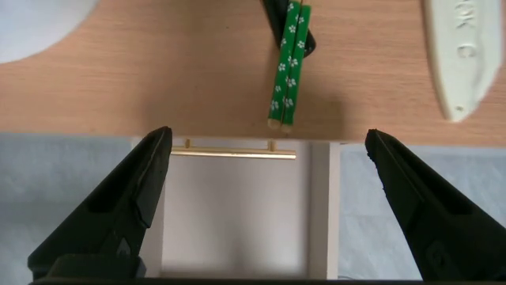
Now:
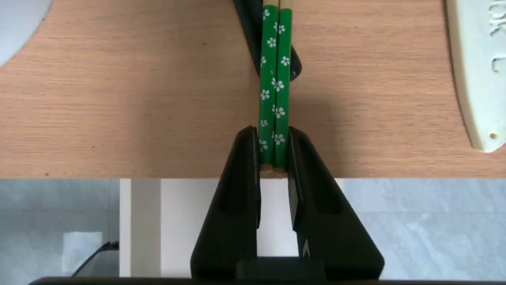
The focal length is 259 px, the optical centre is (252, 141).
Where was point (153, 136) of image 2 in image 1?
[182, 101]
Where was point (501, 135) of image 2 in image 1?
[466, 108]
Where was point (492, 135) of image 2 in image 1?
[459, 108]
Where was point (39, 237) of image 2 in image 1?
[39, 230]
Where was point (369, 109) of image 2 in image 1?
[360, 85]
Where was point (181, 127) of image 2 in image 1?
[205, 94]
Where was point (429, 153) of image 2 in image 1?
[409, 123]
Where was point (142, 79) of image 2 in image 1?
[174, 54]
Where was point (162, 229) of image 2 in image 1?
[164, 219]
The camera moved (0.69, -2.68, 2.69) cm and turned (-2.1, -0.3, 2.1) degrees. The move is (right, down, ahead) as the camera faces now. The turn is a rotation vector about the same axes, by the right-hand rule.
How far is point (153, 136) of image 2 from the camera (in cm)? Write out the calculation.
In image 1: (182, 101)
Lens distortion: small
Corrected for the turn = (182, 101) rotated by (2.1, 0.3, -2.1) degrees = (181, 94)
Parallax in y = 94 - 136 = -42 px
Pixels from centre = 94 - 141 = -47 px
Depth = (focal length * move down - pixels from centre * move ahead) / parallax = (259 * (-2.68) - (-47) * 2.69) / (-42) = (-694.12 - (-126.43)) / (-42) = -567.69 / (-42) = 13.5 cm
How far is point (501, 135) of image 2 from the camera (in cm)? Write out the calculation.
In image 1: (466, 108)
Lens distortion: small
Corrected for the turn = (466, 108) rotated by (2.1, 0.3, -2.1) degrees = (468, 90)
Parallax in y = 90 - 135 = -45 px
Pixels from centre = 90 - 141 = -51 px
Depth = (focal length * move down - pixels from centre * move ahead) / parallax = (259 * (-2.68) - (-51) * 2.69) / (-45) = (-694.12 - (-137.19)) / (-45) = -556.93 / (-45) = 12.4 cm
